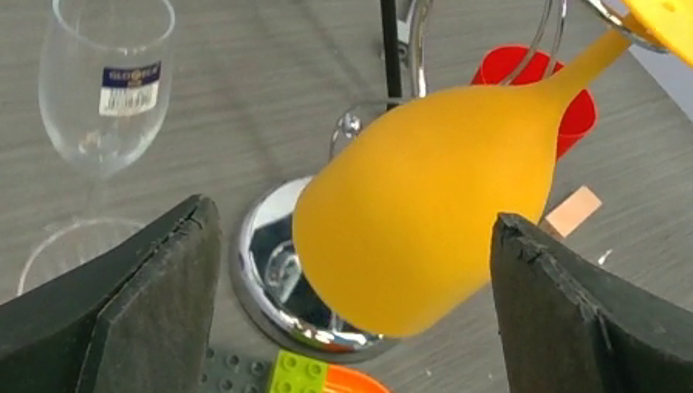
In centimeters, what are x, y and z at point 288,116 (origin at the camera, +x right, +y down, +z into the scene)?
(-4.9, -6.9, 57.3)

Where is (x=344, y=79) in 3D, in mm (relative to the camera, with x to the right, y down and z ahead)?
(-2, -110, 622)

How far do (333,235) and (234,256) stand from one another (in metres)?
0.223

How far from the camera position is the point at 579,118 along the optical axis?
17.12 inches

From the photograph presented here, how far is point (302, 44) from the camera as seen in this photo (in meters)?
0.633

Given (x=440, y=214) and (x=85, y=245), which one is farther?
(x=85, y=245)

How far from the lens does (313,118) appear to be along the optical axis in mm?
581

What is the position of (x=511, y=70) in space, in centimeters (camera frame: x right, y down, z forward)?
(11.0, -8.4, 43.7)

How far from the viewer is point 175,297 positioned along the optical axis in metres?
0.113

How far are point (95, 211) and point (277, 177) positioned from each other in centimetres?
13.8

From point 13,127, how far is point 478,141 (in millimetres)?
383

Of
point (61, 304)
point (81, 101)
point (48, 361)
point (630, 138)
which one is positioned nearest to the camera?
point (48, 361)

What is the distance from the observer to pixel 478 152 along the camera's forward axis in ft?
0.714

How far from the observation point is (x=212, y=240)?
137mm

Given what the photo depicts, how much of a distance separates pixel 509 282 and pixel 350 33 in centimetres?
57.0

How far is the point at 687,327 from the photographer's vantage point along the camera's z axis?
0.268 feet

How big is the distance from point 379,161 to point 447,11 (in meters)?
0.551

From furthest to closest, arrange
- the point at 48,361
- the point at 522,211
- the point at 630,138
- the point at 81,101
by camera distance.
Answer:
the point at 630,138 → the point at 81,101 → the point at 522,211 → the point at 48,361

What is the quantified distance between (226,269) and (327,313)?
0.077 metres

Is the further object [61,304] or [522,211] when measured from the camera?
[522,211]

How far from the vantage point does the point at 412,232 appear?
23.2 cm

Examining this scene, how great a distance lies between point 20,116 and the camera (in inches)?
19.12

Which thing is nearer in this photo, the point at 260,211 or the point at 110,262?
the point at 110,262
